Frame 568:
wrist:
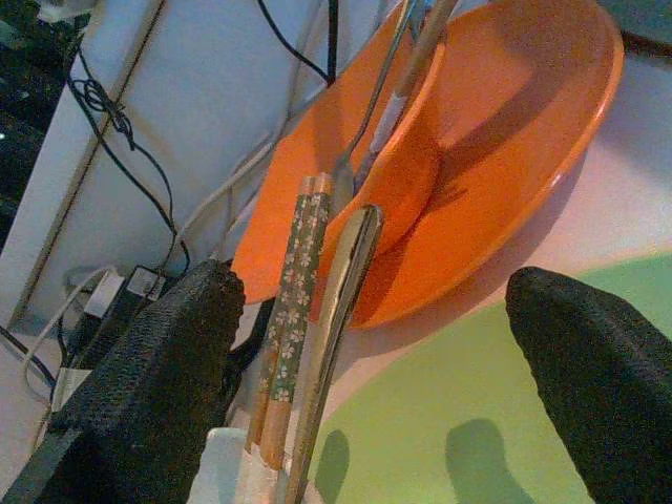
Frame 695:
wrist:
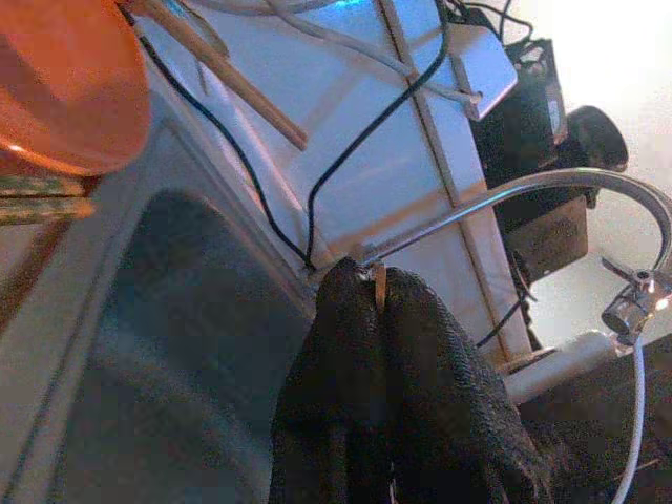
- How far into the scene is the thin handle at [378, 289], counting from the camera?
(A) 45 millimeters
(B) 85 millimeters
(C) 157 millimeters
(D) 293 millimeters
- (B)
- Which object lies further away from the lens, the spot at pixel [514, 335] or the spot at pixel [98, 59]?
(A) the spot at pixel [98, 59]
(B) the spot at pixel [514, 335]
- (B)
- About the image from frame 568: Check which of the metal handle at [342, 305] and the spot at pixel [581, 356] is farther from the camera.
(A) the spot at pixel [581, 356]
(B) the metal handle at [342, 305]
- (B)
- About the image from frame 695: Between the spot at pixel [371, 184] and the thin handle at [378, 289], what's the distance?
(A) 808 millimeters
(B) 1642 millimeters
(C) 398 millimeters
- (C)
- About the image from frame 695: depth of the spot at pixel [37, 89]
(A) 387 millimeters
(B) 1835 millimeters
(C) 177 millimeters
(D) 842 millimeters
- (C)
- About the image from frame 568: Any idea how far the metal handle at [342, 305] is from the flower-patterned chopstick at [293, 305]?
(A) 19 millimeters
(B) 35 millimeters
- (A)
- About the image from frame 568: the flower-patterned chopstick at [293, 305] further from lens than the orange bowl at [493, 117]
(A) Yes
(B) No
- (B)
